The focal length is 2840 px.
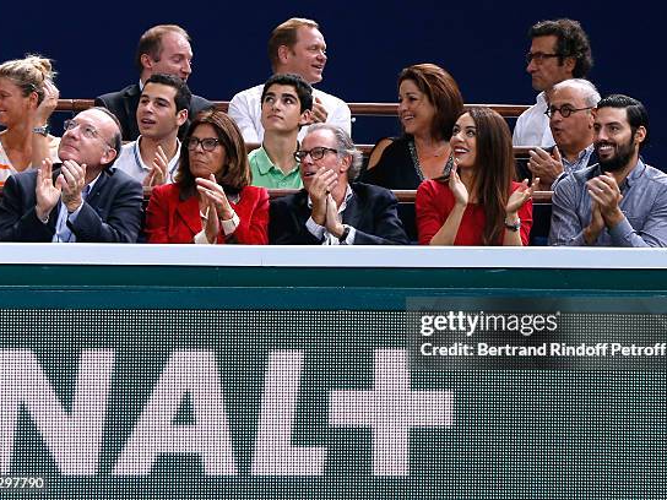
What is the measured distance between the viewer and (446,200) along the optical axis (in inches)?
427

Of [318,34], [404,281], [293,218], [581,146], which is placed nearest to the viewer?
[404,281]

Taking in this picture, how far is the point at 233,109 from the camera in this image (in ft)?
47.7

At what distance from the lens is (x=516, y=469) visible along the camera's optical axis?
636cm

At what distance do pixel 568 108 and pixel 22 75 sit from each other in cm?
259

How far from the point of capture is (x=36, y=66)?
44.8 feet

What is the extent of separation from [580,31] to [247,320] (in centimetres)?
872

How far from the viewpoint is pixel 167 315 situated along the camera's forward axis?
6.28 meters

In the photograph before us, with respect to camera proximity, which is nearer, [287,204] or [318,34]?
[287,204]

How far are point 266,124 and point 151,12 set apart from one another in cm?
624

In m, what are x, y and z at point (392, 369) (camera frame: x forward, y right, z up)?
(6.32, 0.13, -0.27)

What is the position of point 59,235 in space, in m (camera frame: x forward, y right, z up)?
(10.38, -1.00, 0.05)

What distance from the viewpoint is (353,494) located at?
6.31m

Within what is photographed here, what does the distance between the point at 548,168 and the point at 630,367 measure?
6.15 m

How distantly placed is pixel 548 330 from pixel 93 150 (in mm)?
5127

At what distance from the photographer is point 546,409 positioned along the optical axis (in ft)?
20.8

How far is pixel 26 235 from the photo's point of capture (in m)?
10.3

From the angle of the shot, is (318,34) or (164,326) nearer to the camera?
(164,326)

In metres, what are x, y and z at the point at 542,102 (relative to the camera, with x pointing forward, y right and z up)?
(14.58, 1.07, 0.76)

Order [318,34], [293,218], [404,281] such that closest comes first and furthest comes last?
[404,281]
[293,218]
[318,34]

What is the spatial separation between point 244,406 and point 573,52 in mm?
8709

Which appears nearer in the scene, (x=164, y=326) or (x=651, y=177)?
(x=164, y=326)

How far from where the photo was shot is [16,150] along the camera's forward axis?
13510 millimetres
